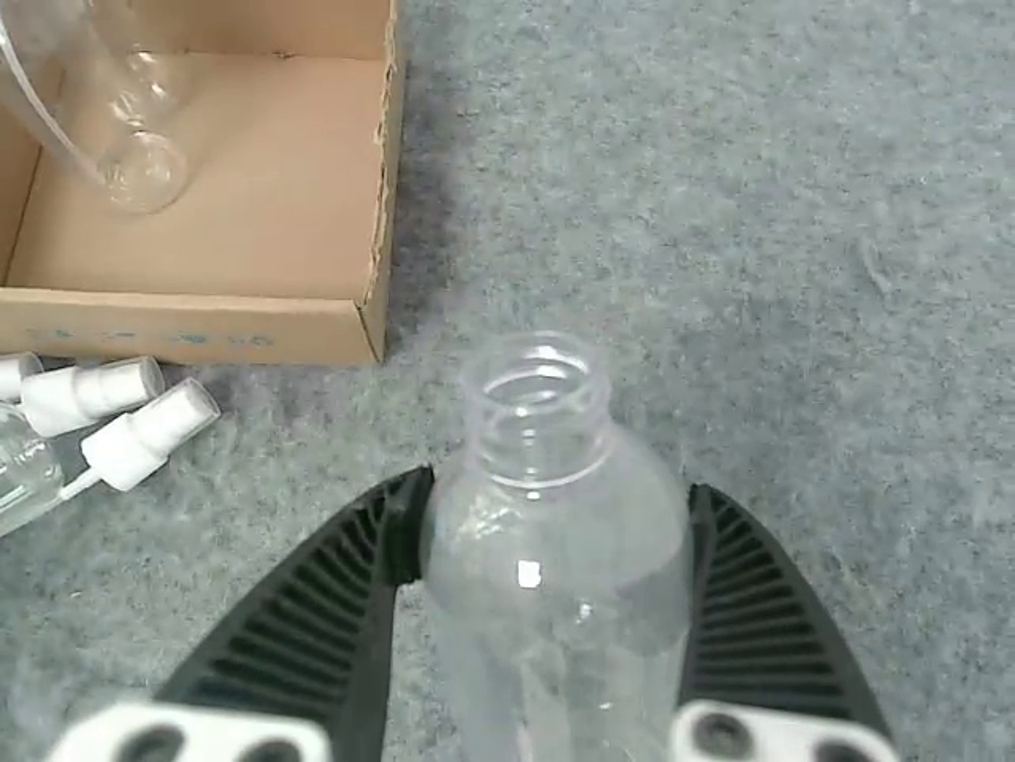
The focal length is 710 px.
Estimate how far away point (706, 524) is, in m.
0.12
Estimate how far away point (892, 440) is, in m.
0.28
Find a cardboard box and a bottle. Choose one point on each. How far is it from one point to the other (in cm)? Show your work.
Cardboard box: pixel (265, 265), depth: about 29.8 cm
Bottle: pixel (555, 546), depth: about 11.2 cm
Offset in the image plane: about 13.4 cm
Depth offset = 29.8 - 11.2 = 18.6 cm
Total distance = sqrt(offset in the image plane^2 + depth offset^2) = sqrt(13.4^2 + 18.6^2) = 22.9 cm
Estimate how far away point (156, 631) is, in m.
0.24
